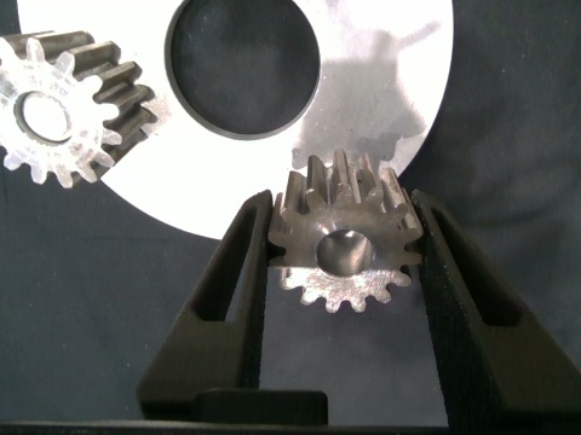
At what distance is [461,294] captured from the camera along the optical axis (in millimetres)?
81

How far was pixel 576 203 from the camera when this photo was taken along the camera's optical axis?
0.536 feet

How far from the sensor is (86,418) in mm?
232

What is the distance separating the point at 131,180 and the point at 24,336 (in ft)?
0.368

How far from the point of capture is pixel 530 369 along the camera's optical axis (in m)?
0.066

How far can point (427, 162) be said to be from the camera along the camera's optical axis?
0.153 m

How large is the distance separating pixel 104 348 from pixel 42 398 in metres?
0.058

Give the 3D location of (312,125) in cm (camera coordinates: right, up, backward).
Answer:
(0.8, 3.4, -14.3)

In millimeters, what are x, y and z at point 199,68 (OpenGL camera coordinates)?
(-31, 52, -136)

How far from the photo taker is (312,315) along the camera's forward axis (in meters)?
0.193

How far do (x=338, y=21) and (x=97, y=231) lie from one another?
0.127m

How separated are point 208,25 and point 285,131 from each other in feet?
0.139

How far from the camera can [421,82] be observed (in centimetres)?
13.5

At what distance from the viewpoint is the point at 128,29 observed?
12.6 cm

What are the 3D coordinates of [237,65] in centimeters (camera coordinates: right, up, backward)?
(-1.8, 5.2, -13.6)

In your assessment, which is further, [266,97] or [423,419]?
[423,419]

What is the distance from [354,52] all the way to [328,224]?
2.53 inches

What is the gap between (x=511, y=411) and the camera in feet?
0.197

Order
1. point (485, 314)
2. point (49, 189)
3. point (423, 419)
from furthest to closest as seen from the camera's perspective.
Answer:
point (423, 419), point (49, 189), point (485, 314)

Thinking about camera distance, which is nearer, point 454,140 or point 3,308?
point 454,140

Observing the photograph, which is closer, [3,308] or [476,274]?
[476,274]

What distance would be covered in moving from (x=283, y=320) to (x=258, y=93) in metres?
0.110

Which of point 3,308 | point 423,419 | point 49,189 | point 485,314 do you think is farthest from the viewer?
point 423,419
